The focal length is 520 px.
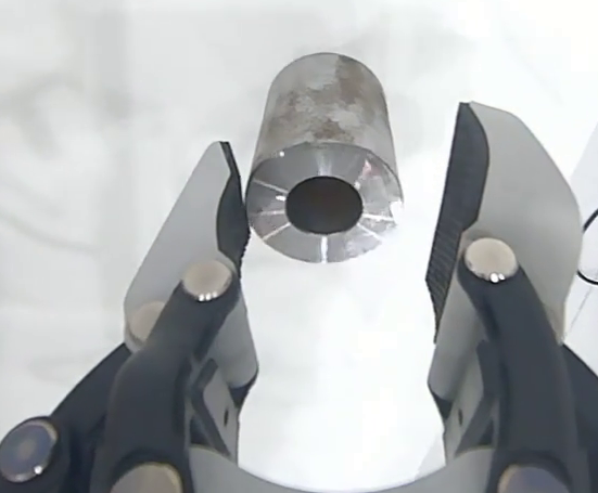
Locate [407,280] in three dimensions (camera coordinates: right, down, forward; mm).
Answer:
(41, 14, 209)

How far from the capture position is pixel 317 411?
0.278 metres

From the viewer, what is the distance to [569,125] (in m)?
0.154

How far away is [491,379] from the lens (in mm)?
74

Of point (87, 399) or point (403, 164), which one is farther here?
point (403, 164)

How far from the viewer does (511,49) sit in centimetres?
13.8

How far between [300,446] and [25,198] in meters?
0.186

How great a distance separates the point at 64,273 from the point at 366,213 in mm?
154

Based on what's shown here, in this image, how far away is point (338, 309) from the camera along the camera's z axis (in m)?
0.224

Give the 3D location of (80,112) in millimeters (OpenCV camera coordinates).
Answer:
(-67, -40, 166)

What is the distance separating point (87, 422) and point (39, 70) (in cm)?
11.3

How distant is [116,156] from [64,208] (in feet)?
0.106

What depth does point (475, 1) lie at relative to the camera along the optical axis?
12.9 cm

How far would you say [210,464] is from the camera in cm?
7.4

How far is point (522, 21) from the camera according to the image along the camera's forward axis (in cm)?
13.1

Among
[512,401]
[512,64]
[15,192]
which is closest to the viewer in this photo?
[512,401]

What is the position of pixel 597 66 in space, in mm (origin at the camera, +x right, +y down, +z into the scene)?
(87, -50, 139)

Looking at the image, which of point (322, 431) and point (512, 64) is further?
point (322, 431)

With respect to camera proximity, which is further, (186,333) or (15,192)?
(15,192)

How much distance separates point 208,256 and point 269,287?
0.400 feet

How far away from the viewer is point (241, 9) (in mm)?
137

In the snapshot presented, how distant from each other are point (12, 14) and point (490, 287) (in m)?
0.144

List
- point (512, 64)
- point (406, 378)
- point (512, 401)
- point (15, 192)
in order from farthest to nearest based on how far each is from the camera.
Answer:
point (406, 378) → point (15, 192) → point (512, 64) → point (512, 401)
